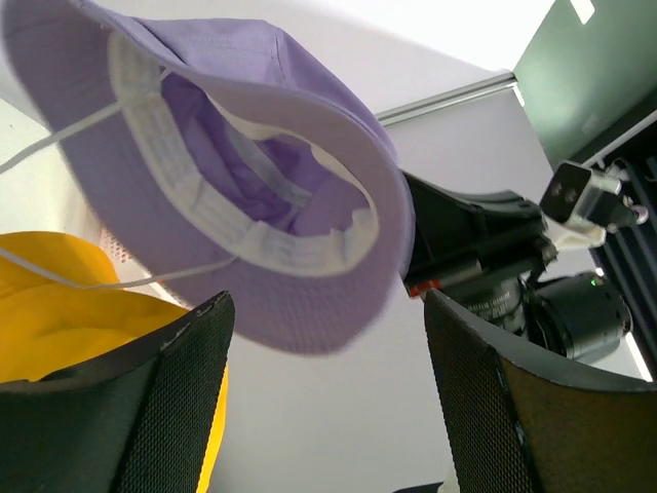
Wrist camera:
Could you estimate how far the point seen at column 62, row 309 is from the fingertips of the gripper (centimeters)? A rough figure will do. Reply in plain English.
Straight-line range from the fingertips to the point seen at column 62, row 309: 17 cm.
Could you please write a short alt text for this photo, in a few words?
Robot gripper near a hat and yellow fabric
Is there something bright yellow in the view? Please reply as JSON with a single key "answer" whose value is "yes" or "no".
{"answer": "yes"}
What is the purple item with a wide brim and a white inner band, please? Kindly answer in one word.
Hat
